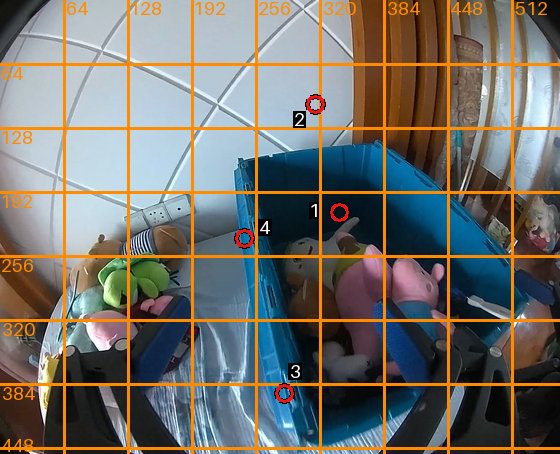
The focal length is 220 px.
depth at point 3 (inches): 6.1
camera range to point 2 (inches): 25.3
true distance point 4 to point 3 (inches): 8.9
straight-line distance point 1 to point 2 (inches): 14.4
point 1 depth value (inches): 26.7
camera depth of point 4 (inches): 13.0
